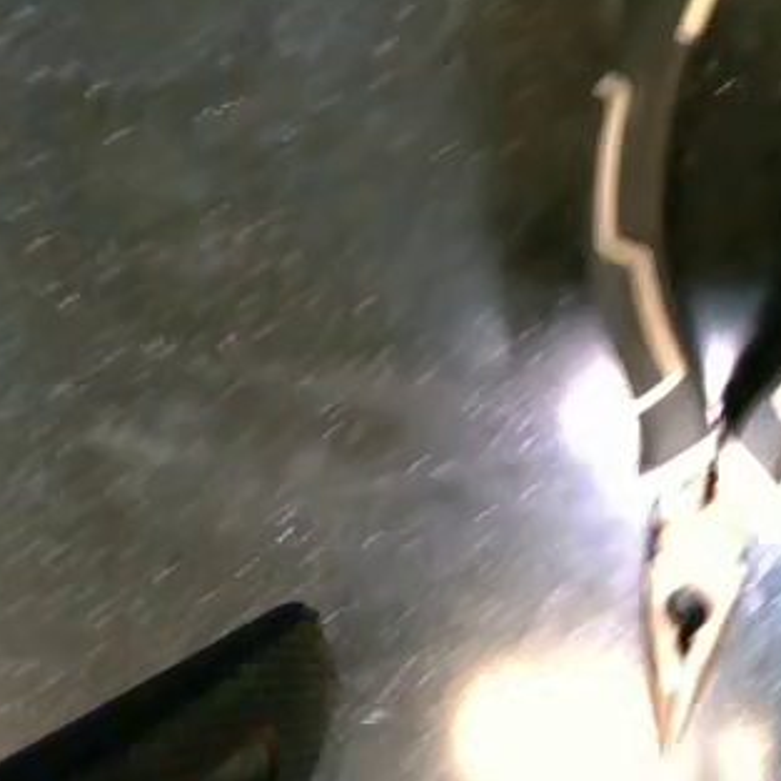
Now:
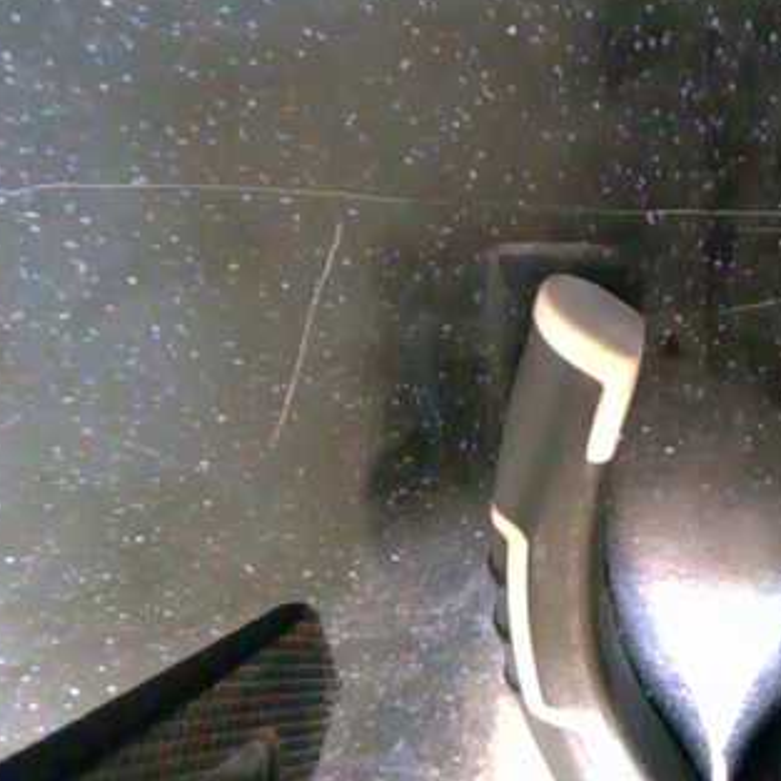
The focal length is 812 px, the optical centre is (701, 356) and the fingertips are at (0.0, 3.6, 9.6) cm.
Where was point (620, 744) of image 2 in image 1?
[664, 288]
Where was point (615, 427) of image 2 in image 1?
[700, 15]
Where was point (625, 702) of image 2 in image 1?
[671, 261]
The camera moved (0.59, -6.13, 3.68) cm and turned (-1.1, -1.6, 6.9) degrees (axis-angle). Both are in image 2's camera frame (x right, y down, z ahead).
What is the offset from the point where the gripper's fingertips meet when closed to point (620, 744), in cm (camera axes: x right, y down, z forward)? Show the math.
Match in image 1: (664, 288)
Lens distortion: small
Corrected for the turn = (664, 288) rotated by (1.1, 1.6, -6.9) degrees = (678, 276)
Parallax in y = 276 − 744 = -468 px
Pixels from centre = 276 − 356 = -80 px
Depth = (focal length × move down − pixels from centre × move ahead) ÷ parallax = (812 × (-6.13) − (-80) × 3.68) ÷ (-468) = (-4977.56 − (-294.4)) ÷ (-468) = -4683.16 ÷ (-468) = 10.0 cm
Right of the camera = (x − centre x) × depth ÷ focal length = (620 − 701) × 10.0 ÷ 812 = -1.0 cm
Down from the camera = (y − centre y) × depth ÷ focal length = (744 − 356) × 10.0 ÷ 812 = 4.8 cm
From the fingertips = (right, down, depth) − fingertips = (-1.0, 4.8, 10.0) − (0.0, 3.6, 9.6) = (-1.0, 1.2, 0.4) cm
Is that point where the fingertips would close? maybe
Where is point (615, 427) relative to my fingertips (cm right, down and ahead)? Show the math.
Match in image 1: (700, 15)
Lens distortion: small
Corrected for the turn = (700, 15) rotated by (1.1, 1.6, -6.9) degrees = (680, -2)
Parallax in y = -2 − 427 = -429 px
Pixels from centre = -2 − 356 = -358 px
Depth = (focal length × move down − pixels from centre × move ahead) ÷ parallax = (812 × (-6.13) − (-358) × 3.68) ÷ (-429) = (-4977.56 − (-1317.44)) ÷ (-429) = -3660.12 ÷ (-429) = 8.5 cm
Right of the camera = (x − centre x) × depth ÷ focal length = (615 − 701) × 8.5 ÷ 812 = -0.9 cm
Down from the camera = (y − centre y) × depth ÷ focal length = (427 − 356) × 8.5 ÷ 812 = 0.7 cm
From the fingertips = (right, down, depth) − fingertips = (-0.9, 0.7, 8.5) − (0.0, 3.6, 9.6) = (-0.9, -2.9, -1.1) cm
Is that point where the fingertips would close? no
